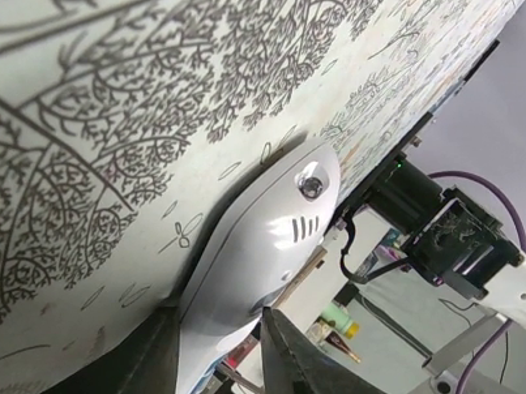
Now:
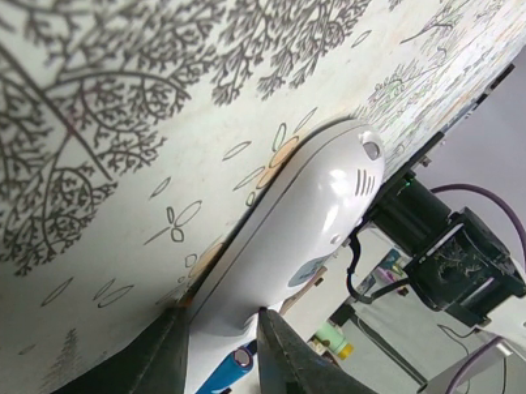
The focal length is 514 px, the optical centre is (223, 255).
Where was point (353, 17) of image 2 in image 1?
[319, 55]
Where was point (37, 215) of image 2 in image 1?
[82, 244]
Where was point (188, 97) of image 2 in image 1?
[189, 143]
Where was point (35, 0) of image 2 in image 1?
[88, 115]
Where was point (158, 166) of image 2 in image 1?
[168, 194]
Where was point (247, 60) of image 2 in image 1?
[232, 108]
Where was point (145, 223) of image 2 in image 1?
[158, 237]
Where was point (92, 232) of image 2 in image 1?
[119, 250]
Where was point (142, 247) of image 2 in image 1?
[156, 255]
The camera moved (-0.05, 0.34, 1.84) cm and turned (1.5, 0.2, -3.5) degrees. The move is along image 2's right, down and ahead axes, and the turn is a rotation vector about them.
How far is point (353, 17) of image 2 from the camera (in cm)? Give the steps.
Match in image 1: (319, 55)
Lens distortion: small
Corrected for the turn = (319, 55) rotated by (-1.5, -0.2, 3.5) degrees = (328, 77)
Shift in y = 77 - 17 = 60 px
Pixels from centre = 77 - 255 = -178 px
Depth = (focal length * move down - pixels from centre * move ahead) / shift = (514 * 0.34 - (-178) * 1.84) / 60 = (174.76 - (-327.52)) / 60 = 502.28 / 60 = 8.4 cm
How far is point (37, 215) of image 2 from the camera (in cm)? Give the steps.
Match in image 1: (82, 244)
Lens distortion: small
Corrected for the turn = (82, 244) rotated by (-1.5, -0.2, 3.5) degrees = (81, 249)
Shift in x = 81 - 37 = 44 px
Pixels from centre = 81 - 223 = -142 px
Depth = (focal length * move right - pixels from centre * move ahead) / shift = (514 * (-0.05) - (-142) * 1.84) / 44 = (-25.7 - (-261.28)) / 44 = 235.58 / 44 = 5.4 cm
